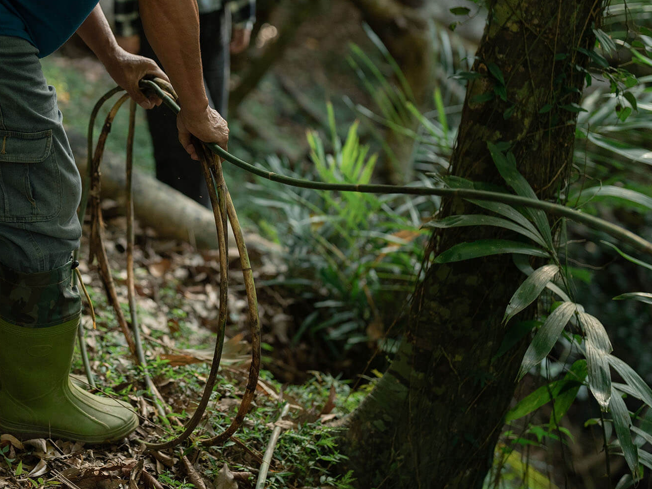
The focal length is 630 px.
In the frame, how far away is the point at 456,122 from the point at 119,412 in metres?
4.06

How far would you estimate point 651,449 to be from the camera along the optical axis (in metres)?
3.47

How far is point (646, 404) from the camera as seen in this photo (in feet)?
4.64

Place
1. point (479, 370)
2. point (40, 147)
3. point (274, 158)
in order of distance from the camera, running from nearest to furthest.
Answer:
1. point (40, 147)
2. point (479, 370)
3. point (274, 158)

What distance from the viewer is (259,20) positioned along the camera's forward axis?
6.40m

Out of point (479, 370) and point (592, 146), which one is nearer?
point (479, 370)

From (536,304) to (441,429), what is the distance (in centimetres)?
43

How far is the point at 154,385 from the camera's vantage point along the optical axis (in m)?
2.02

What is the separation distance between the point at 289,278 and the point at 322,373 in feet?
1.84

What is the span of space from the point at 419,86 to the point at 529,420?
4624 millimetres

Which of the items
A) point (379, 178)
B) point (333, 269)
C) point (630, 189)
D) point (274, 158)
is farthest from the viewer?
point (379, 178)

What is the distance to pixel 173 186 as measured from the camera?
358 cm

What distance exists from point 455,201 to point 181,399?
1053mm

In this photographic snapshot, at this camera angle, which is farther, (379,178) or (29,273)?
(379,178)

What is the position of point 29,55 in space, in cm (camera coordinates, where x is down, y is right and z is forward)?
(-41, -65, 136)

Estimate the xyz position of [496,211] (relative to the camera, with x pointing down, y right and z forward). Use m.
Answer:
(-0.08, 0.40, 1.50)

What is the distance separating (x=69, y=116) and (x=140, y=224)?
7.29ft

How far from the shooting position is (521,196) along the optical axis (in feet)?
4.94

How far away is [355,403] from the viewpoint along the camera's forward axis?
214 cm

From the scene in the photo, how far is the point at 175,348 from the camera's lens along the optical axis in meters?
2.28

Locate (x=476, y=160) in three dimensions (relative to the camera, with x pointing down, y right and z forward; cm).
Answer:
(-21, 38, 164)

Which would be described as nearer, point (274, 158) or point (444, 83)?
point (274, 158)

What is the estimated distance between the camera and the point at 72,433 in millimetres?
1638
